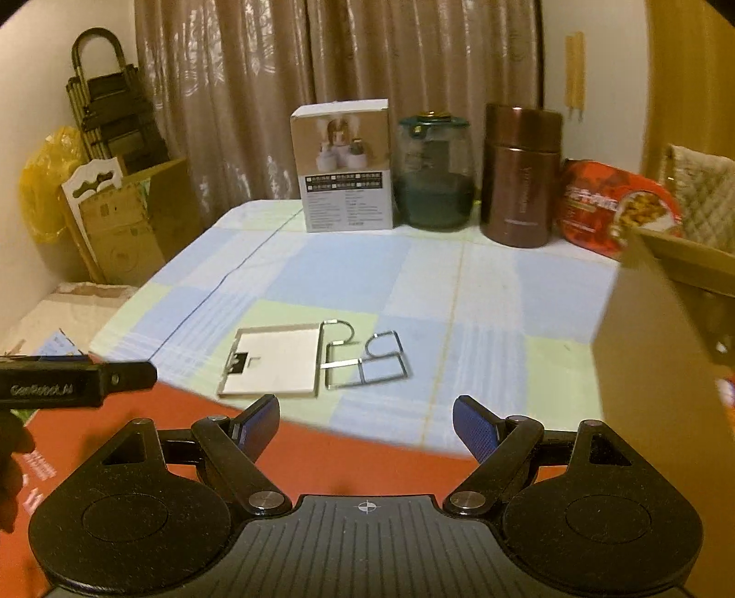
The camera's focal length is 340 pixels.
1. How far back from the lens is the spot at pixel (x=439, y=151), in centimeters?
41.4 centimeters
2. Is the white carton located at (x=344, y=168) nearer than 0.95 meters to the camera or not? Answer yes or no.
yes
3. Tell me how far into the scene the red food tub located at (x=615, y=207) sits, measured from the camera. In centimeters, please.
37.0 centimeters
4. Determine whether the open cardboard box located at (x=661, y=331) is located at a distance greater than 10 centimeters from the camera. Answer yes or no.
yes
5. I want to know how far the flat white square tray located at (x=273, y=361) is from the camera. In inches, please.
12.1 inches
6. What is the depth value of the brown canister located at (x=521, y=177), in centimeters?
38.3 centimeters
